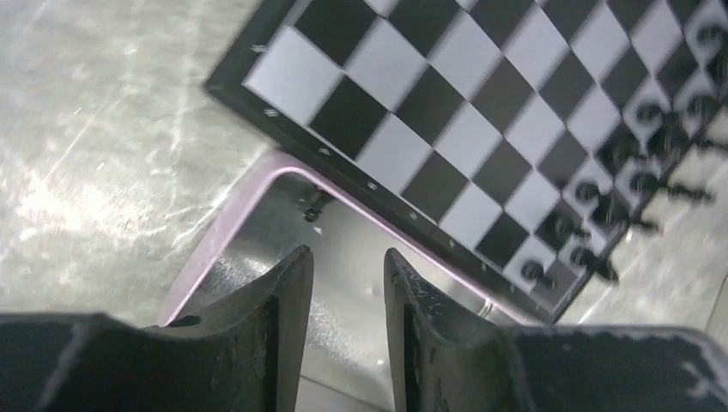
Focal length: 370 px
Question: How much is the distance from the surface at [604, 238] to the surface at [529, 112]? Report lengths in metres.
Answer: 0.120 m.

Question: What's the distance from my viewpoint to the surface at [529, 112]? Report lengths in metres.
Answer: 0.214 m.

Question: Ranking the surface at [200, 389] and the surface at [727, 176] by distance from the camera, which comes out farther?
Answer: The surface at [727, 176].

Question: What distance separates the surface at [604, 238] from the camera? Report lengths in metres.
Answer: 0.265 m.

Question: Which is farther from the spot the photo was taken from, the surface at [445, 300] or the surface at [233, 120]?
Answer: The surface at [233, 120].

